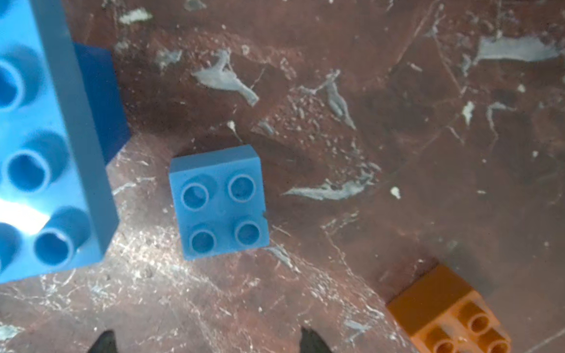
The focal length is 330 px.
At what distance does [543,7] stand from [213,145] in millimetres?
134

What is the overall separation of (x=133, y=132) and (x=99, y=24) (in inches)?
1.50

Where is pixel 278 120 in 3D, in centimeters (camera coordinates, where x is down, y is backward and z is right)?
(-2.1, -13.1, -0.3)

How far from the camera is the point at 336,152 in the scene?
14.1 cm

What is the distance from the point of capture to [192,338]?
149mm

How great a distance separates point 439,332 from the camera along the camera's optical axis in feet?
0.51

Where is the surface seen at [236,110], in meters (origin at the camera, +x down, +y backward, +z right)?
(-0.024, -0.125, -0.019)

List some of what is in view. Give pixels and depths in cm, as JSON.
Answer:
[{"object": "loose blue square", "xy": [221, 202], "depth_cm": 11.4}]

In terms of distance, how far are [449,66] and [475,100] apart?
0.72 inches

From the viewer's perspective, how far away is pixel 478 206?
166mm

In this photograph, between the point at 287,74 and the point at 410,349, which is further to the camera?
the point at 410,349

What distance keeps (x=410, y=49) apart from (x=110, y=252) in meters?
0.14

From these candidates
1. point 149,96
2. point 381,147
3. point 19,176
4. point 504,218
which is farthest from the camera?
point 504,218

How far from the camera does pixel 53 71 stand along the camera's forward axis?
0.186ft

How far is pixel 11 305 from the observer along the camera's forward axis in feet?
0.40

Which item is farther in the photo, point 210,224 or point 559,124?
point 559,124

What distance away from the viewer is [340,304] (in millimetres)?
164

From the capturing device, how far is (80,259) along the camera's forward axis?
0.07 m
